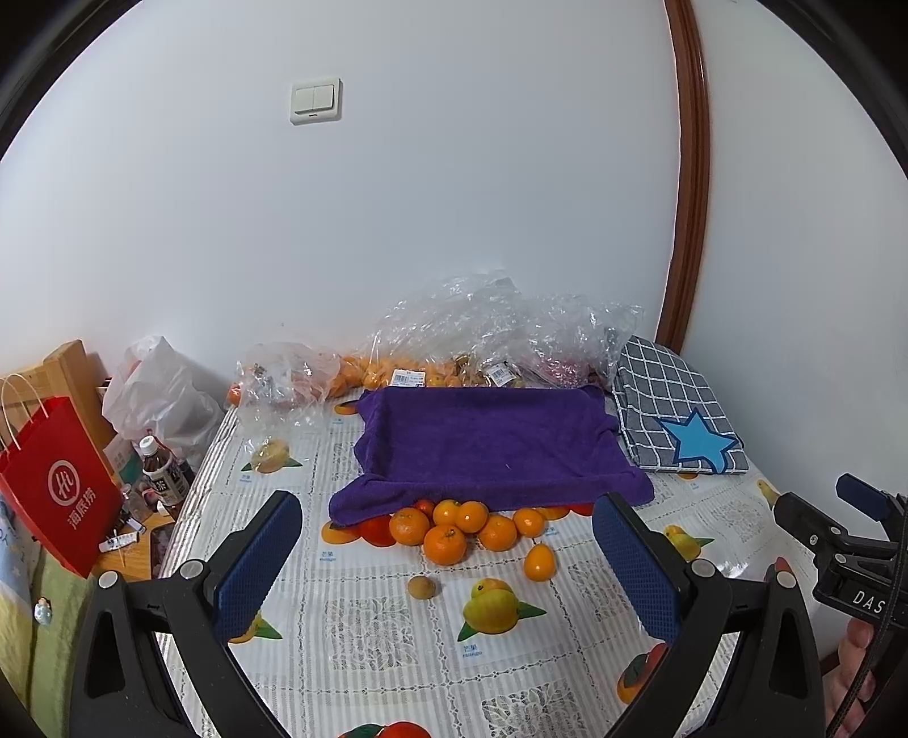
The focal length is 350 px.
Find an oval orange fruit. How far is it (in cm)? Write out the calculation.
Location: (408, 526)
Opposite edges: (391, 517), (425, 535)
Size in the image = sqrt((425 - 391)^2 + (535 - 517)^2) = 38 px
Real size: about 3.9 cm
Distance from the camera = focal length * real size / size in the image = 350 * 3.9 / 38 = 35.9 cm
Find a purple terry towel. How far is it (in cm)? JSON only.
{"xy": [509, 449], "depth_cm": 47.1}
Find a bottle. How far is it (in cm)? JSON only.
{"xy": [159, 465], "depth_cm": 38.6}
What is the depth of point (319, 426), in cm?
50.0
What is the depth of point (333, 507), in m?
0.354
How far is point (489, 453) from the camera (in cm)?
46.5
